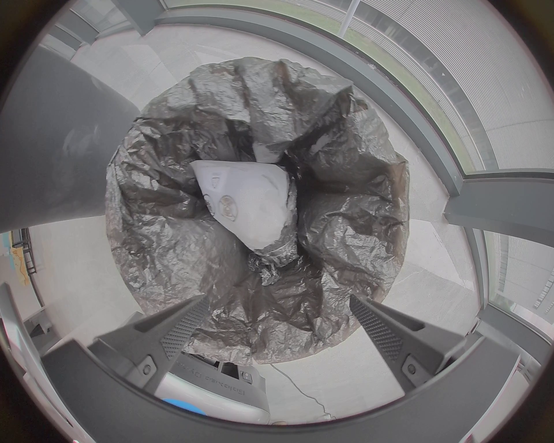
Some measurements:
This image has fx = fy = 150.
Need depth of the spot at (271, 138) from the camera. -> 8 centimeters
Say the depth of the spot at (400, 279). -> 36 centimeters
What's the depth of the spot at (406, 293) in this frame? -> 36 centimeters
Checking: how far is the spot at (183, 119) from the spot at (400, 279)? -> 57 centimeters
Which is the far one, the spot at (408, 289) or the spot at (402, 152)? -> the spot at (408, 289)
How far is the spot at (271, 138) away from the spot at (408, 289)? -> 58 centimeters
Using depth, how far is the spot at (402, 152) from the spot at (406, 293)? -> 43 centimeters
